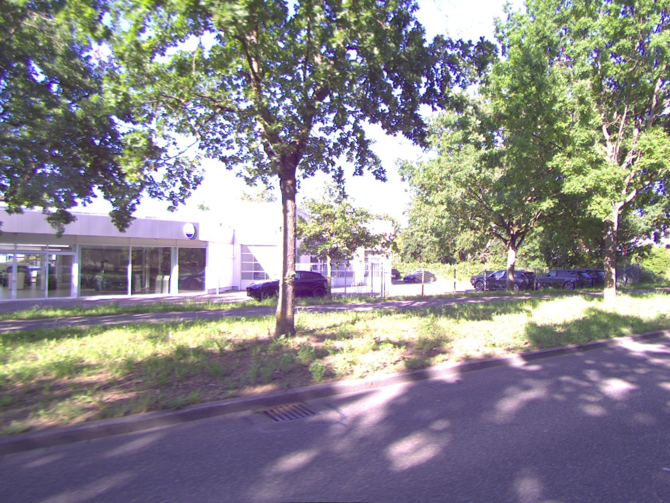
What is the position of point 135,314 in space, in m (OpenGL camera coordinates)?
(-5.03, -1.52, -10.28)

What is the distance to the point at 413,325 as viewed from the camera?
9.25 m

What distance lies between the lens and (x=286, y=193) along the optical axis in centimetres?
763

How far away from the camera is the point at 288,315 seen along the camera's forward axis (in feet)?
24.8

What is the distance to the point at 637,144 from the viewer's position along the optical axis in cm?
1163

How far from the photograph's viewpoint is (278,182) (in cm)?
758

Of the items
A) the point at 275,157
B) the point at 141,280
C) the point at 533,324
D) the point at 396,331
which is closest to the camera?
the point at 275,157

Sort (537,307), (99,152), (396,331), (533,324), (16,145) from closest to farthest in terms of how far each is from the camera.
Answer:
(396,331), (533,324), (16,145), (99,152), (537,307)

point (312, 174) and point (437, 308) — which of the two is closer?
point (312, 174)

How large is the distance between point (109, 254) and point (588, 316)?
44.9 metres

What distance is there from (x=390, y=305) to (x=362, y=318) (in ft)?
9.13

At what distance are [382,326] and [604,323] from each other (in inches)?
200

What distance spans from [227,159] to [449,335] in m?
5.98

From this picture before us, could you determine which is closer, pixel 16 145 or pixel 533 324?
pixel 533 324

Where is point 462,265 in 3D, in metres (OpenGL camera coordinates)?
(16.98, -1.73, -55.16)

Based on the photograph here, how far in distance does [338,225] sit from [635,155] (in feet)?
33.0

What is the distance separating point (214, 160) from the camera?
8.67 meters

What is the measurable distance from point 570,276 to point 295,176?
3469 centimetres

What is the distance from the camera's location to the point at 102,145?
10704 mm

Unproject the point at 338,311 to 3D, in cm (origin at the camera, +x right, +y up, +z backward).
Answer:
(10, -150, -1071)

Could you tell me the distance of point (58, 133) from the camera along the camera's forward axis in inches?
383

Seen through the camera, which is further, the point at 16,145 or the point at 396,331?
the point at 16,145

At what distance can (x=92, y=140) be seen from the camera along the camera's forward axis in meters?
10.6
